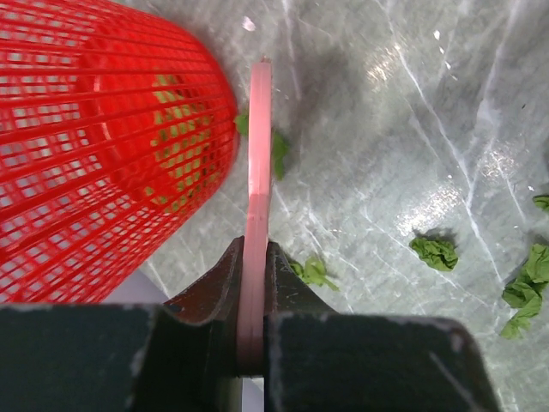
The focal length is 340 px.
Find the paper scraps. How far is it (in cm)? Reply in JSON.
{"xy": [434, 251], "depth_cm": 25.9}
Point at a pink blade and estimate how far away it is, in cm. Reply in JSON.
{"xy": [258, 172], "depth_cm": 14.5}
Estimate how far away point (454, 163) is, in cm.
23.7
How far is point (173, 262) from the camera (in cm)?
40.8
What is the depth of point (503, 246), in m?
0.24
